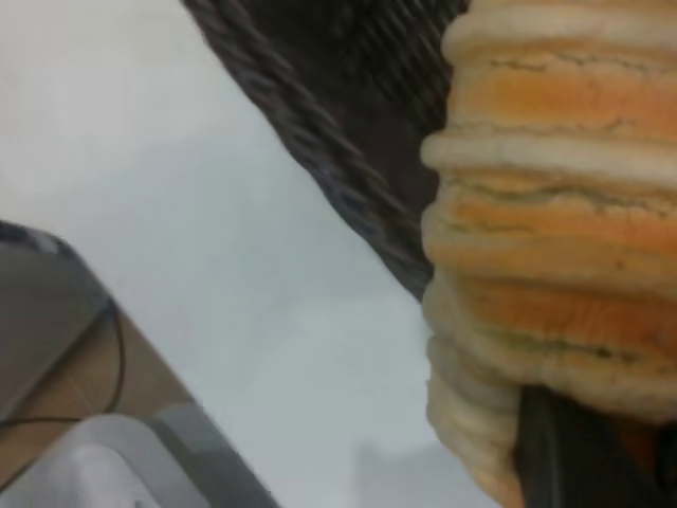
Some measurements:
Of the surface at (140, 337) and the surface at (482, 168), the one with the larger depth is the surface at (140, 337).
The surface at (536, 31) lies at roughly 3.9 in from the camera.
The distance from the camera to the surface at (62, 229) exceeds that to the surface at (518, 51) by 8.0 in.
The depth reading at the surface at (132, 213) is 11.8 in.
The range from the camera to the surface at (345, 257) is 10.9 in.
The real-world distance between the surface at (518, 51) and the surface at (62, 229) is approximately 10.1 in.
